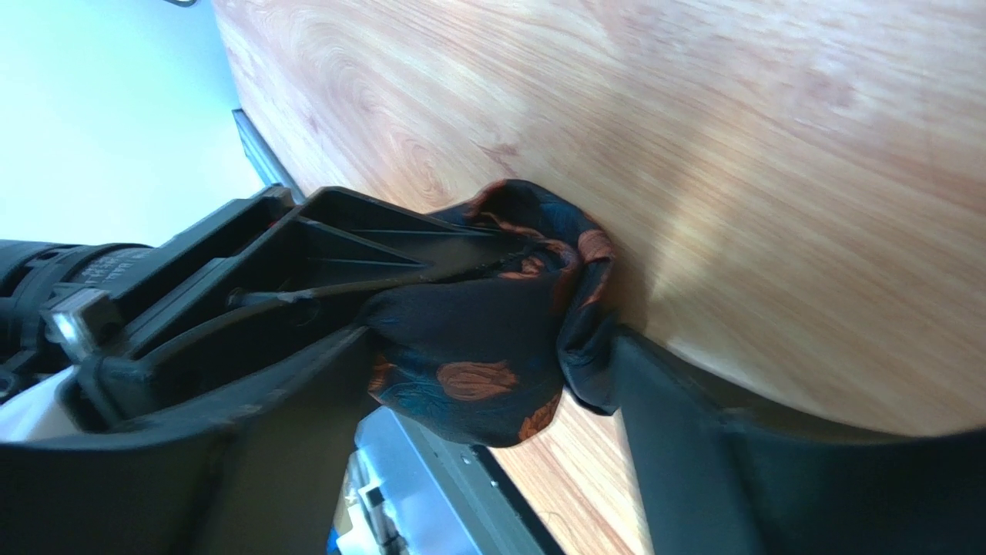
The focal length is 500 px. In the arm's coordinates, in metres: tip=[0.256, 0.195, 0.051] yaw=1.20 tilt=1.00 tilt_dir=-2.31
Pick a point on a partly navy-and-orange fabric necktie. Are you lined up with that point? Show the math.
Partly navy-and-orange fabric necktie: pixel (494, 340)
Where the gripper would land, going straight down: (587, 287)
Gap right in the picture ≈ 0.010 m (measured in the arm's xy plane; from this camera angle, the point appears left of the landing spot)
Gap up in the picture ≈ 0.006 m (measured in the arm's xy plane; from this camera angle, the point appears below the landing spot)
Picture right, in the arm's axes = (cos(yaw), sin(yaw)) = (cos(1.20), sin(1.20)) = (0.362, 0.932)
Picture up, in the arm's axes = (-sin(yaw), cos(yaw)) = (-0.932, 0.362)
Move = gap right × picture right + gap up × picture up = 0.010 × (0.362, 0.932) + 0.006 × (-0.932, 0.362) = (-0.002, 0.011) m
Goal = tip + move = (0.256, 0.195) + (-0.002, 0.011) = (0.254, 0.206) m
Length of the move = √((-0.002)² + 0.011²) = 0.011 m
Lined up (within 0.02 m)? 0.011 < 0.02, so yes
